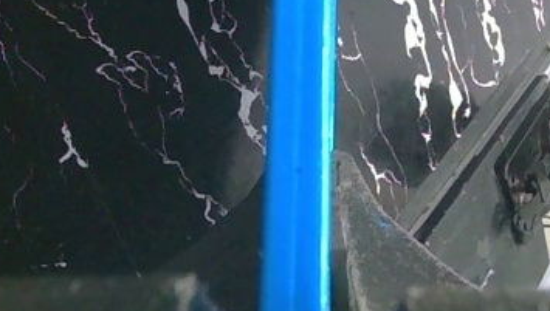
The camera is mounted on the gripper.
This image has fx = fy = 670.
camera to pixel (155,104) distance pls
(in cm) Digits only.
24.3
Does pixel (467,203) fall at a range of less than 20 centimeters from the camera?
no
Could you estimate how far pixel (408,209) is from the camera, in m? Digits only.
0.376
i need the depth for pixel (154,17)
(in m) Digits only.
0.242
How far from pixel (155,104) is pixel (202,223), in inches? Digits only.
2.0
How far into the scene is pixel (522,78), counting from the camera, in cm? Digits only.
50.1
